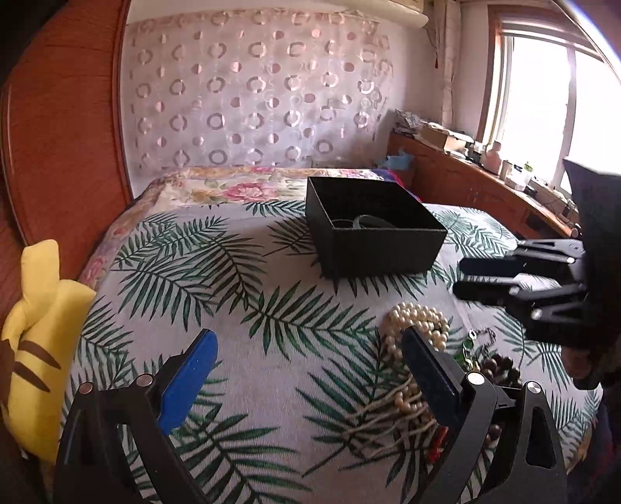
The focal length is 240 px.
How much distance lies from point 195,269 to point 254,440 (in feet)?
0.56

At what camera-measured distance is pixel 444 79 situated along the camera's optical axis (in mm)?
1360

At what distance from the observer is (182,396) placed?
0.225 feet

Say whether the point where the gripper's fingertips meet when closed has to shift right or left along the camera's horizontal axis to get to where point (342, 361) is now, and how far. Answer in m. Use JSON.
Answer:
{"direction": "right", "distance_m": 0.024}

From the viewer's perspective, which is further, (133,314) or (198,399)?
(133,314)

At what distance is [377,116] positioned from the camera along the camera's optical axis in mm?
1824

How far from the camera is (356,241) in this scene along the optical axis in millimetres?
201

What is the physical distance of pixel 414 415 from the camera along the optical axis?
0.12m

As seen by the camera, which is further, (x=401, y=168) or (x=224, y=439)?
(x=401, y=168)

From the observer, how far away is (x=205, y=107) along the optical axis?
58.09 inches

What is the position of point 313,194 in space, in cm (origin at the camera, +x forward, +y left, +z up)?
(25.2, -0.3, 7.6)

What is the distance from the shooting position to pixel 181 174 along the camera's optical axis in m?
1.10

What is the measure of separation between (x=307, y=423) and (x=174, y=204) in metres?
1.00

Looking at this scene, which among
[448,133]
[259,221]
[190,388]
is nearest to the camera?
[190,388]

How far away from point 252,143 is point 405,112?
1447 millimetres

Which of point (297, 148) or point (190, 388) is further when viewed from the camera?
point (297, 148)

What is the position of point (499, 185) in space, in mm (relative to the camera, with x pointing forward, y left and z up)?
(1021, -1121, 466)

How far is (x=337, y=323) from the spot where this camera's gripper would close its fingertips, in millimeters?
64

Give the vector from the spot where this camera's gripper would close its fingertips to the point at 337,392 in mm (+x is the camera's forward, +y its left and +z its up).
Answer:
(13, -18, -52)

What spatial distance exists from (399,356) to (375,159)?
2.29 m

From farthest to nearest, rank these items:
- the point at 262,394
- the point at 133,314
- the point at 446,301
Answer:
1. the point at 446,301
2. the point at 133,314
3. the point at 262,394

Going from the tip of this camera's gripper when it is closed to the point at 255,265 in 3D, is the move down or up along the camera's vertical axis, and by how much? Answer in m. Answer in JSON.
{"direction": "up", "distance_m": 0.033}

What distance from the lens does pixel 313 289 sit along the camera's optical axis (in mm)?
217

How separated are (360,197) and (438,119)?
2.09 meters

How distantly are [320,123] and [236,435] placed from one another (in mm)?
2149

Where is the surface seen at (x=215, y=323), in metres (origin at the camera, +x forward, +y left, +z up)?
(0.177, 0.076, -0.048)

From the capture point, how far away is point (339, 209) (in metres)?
0.31
